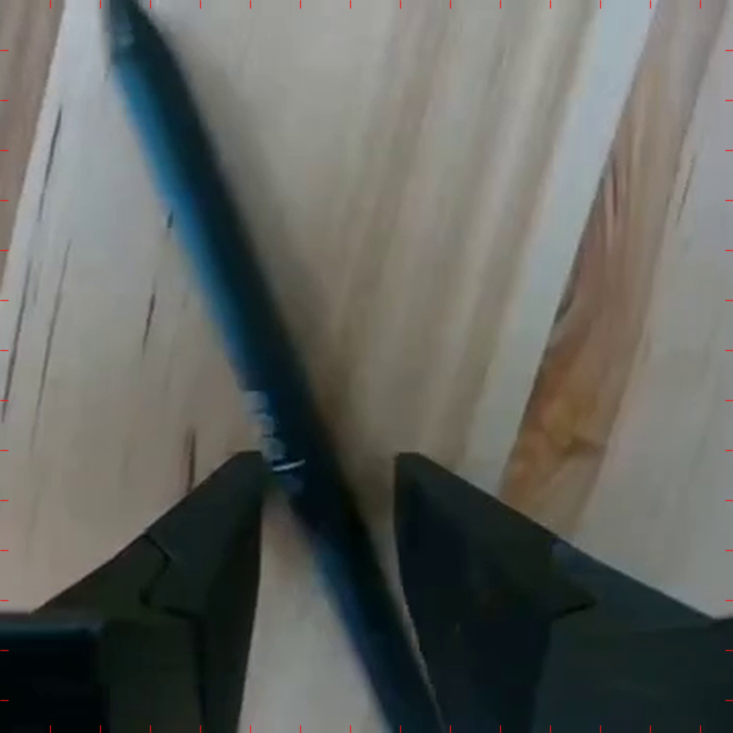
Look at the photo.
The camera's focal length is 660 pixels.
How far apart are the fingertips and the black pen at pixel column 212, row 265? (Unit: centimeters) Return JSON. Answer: {"estimate_cm": 4.1}
